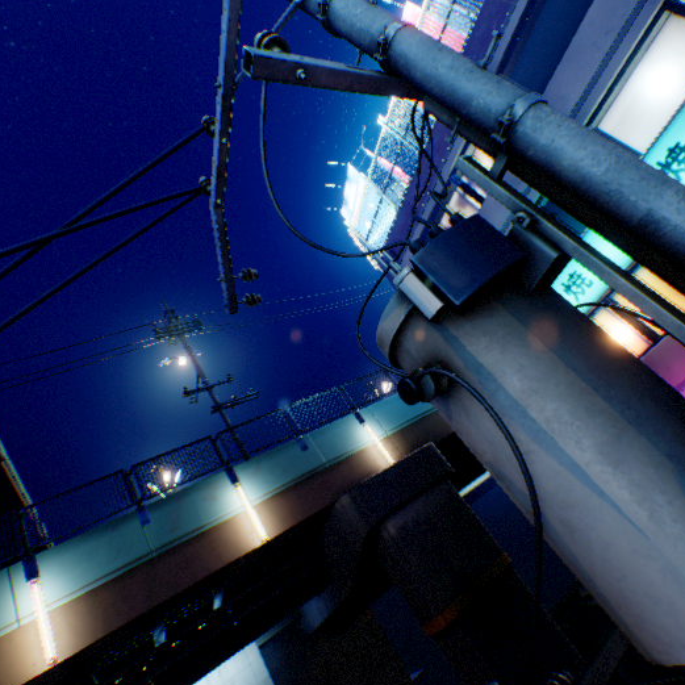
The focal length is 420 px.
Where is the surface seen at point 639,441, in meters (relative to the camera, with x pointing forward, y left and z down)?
(1.36, -1.00, 0.33)

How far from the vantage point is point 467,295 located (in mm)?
1577

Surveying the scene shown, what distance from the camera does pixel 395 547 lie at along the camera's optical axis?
1265cm

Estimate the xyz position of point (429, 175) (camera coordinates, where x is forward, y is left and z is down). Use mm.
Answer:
(2611, -557, -1054)

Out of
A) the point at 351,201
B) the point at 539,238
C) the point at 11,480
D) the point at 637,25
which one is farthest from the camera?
the point at 11,480

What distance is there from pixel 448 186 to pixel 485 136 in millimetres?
12948

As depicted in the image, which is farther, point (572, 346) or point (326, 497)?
point (326, 497)

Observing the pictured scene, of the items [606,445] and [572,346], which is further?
[572,346]

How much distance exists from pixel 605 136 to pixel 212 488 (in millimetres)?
14394

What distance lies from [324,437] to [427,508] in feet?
14.1

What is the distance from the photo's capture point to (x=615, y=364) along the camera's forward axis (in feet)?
4.99

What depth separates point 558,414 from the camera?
1480 mm

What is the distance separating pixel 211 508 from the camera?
12.7 m

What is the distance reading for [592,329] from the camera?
5.40ft

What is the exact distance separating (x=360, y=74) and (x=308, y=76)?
0.93ft

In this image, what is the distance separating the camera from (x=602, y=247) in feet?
32.5

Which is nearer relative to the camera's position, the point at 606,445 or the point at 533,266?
the point at 606,445

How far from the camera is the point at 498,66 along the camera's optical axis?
433 inches

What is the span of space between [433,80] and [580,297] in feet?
34.8

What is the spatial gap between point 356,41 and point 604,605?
2.71 metres

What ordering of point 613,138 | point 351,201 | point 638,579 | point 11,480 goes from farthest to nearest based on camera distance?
point 11,480, point 351,201, point 613,138, point 638,579

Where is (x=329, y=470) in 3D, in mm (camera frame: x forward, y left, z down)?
(14487, 389, 4354)

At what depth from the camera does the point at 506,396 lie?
1.59 metres
